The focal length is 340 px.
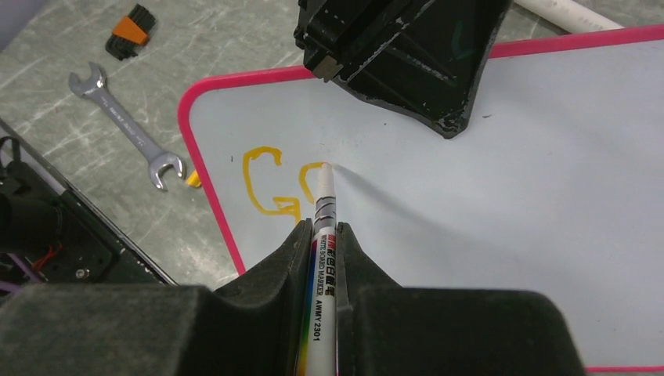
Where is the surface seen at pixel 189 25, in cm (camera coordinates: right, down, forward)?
(-19.7, -21.3, 44.6)

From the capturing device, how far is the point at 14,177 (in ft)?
1.353

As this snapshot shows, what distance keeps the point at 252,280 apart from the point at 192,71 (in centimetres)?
42.0

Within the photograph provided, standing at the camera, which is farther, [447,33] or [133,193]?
[133,193]

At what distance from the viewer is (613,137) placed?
0.173 m

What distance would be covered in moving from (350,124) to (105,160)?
1.248 ft

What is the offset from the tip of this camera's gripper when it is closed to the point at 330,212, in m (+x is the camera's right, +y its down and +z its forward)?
(0.003, -0.008, -0.011)

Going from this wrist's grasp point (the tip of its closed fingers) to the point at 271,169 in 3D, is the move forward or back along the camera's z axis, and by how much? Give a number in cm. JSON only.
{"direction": "forward", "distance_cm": 4.5}

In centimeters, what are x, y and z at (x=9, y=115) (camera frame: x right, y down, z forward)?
(-44.1, -9.5, 45.1)

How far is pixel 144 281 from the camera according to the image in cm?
37.7

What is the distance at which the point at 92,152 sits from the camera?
1.386 feet

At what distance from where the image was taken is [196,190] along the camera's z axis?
0.393 metres

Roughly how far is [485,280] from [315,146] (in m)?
0.151

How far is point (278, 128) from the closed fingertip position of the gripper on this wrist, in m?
0.064

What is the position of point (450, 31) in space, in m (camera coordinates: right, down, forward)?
(0.041, -0.057, 0.125)

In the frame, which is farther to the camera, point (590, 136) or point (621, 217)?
point (621, 217)

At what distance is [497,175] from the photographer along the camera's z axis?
7.41 inches

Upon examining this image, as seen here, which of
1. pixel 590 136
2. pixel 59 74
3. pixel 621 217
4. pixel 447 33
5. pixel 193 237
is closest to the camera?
pixel 447 33

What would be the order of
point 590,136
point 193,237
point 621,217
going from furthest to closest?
point 193,237 > point 621,217 > point 590,136

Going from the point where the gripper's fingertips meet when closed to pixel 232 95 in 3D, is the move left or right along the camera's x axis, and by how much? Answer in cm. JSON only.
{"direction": "left", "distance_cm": 4.8}

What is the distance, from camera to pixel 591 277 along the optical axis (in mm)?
227

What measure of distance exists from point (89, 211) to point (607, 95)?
0.498 meters

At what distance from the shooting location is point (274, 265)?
9.1 centimetres

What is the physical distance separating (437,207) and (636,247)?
0.131 metres

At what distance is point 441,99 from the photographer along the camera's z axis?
0.496ft

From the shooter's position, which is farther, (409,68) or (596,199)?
(596,199)

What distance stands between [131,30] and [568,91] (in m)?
0.502
